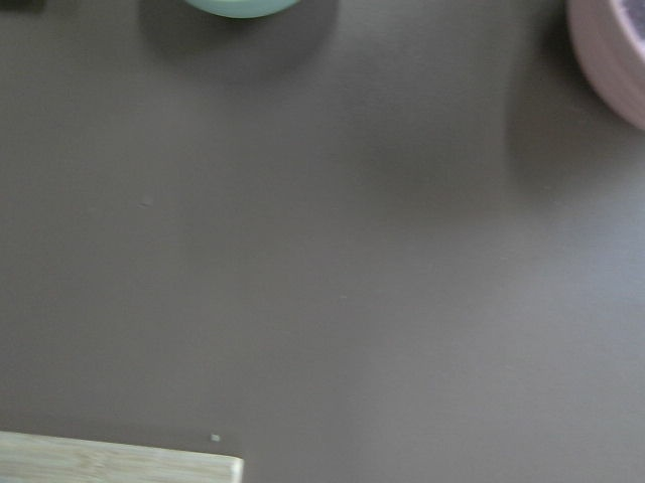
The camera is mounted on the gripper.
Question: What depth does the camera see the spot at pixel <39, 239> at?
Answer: 30.8 centimetres

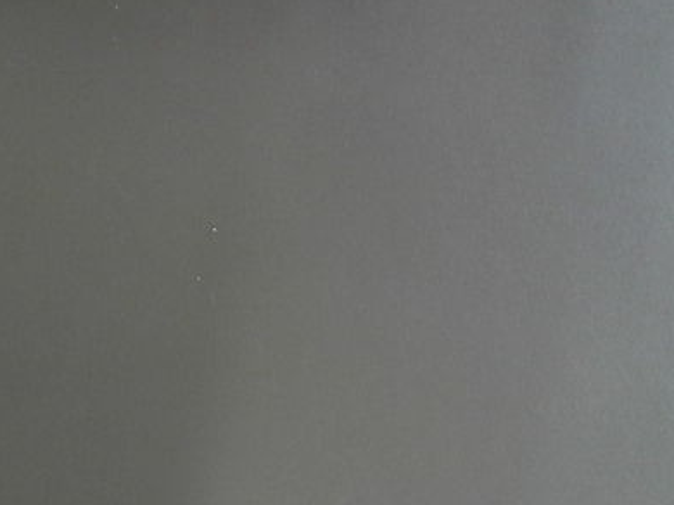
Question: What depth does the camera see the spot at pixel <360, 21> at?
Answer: 30.3 centimetres

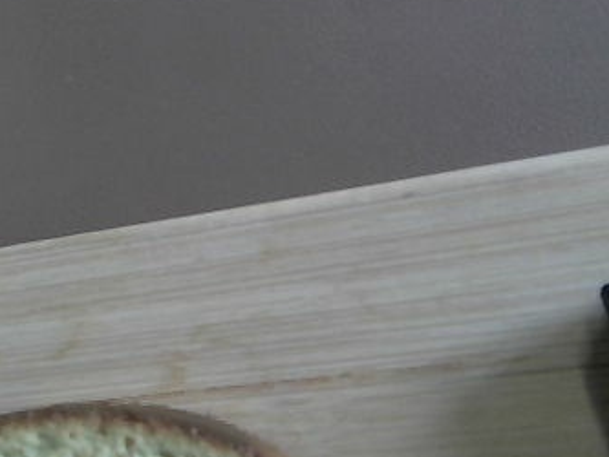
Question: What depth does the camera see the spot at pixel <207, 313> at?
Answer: 18.1 centimetres

